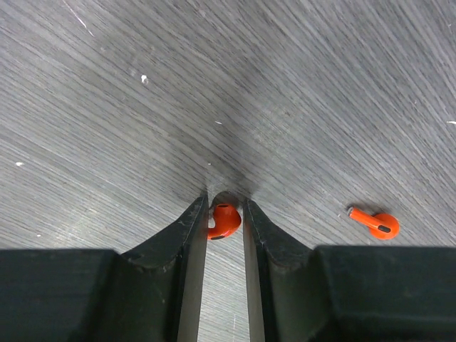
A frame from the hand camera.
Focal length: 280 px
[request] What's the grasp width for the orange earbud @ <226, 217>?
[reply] 1.3 cm
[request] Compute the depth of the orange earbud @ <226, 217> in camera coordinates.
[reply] 14.5 cm
